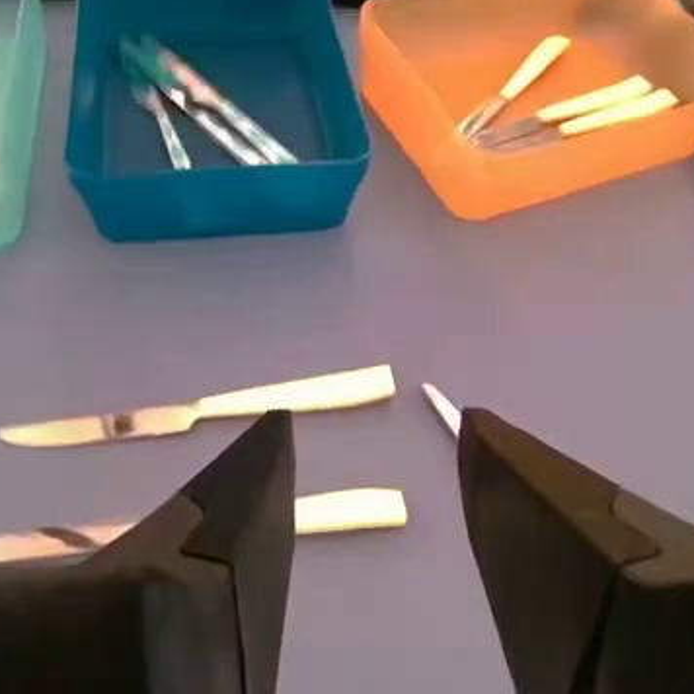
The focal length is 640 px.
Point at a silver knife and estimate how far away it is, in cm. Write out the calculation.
Pixel: (340, 390)
Edges: (12, 444), (393, 382)
Apparent span = sqrt((393 - 12)^2 + (444 - 382)^2) = 386 px
Real span: about 21.0 cm
Depth = focal length * real span / apparent span = 640 * 21.0 / 386 = 34.8 cm
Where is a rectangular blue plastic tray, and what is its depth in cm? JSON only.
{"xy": [254, 38], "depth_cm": 54.6}
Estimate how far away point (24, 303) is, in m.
0.39
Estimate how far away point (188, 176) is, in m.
0.37
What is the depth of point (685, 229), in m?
0.46
